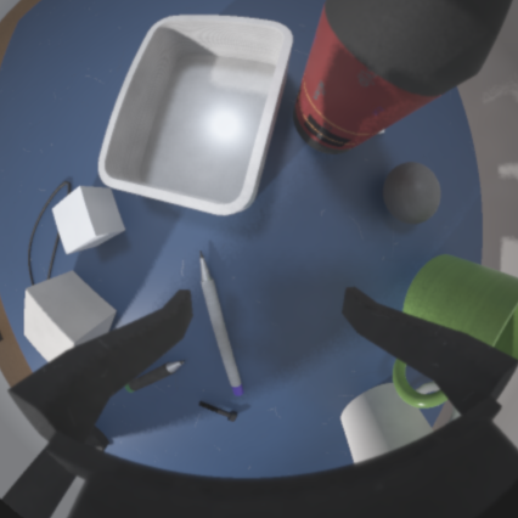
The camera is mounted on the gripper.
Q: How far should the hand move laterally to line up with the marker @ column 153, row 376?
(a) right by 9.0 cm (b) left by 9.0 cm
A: (b)
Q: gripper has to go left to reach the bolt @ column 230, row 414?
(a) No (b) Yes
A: (b)
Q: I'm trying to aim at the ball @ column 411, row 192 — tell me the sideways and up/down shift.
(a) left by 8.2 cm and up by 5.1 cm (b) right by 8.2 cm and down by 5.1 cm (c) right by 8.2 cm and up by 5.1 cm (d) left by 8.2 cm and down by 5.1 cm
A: (c)
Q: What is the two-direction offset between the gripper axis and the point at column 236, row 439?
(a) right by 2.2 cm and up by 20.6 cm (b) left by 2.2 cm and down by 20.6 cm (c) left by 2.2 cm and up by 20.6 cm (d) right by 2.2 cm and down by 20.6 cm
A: (b)
